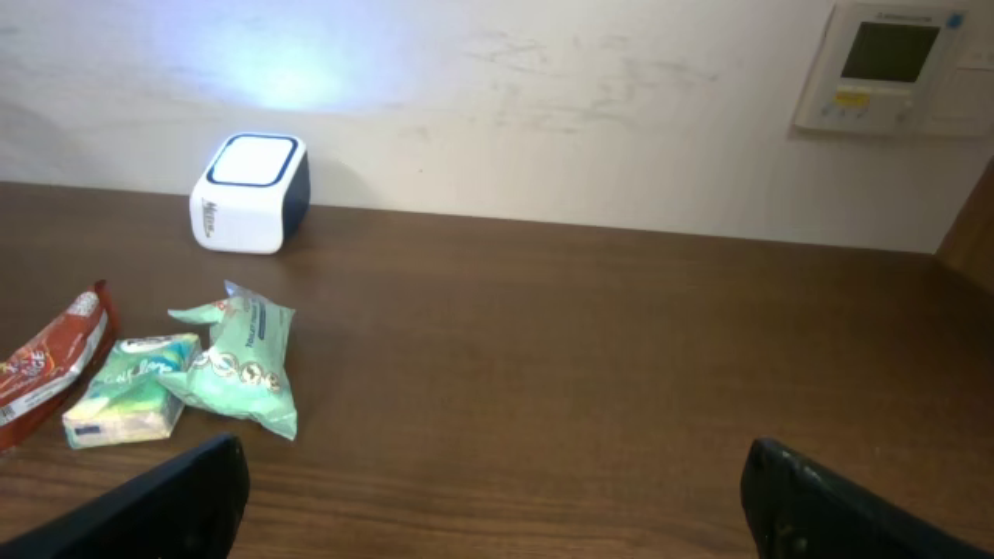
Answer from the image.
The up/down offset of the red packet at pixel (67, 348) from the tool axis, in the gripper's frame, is 10.3 cm down.
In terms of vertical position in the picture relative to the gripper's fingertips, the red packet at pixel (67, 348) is further up.
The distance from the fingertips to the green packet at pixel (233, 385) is 25.5 cm.
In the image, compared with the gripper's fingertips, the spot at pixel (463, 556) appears lower.
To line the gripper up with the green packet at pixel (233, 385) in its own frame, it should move 15.4 cm to the left and 11.0 cm down.
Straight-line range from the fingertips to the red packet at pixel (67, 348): 35.4 cm.
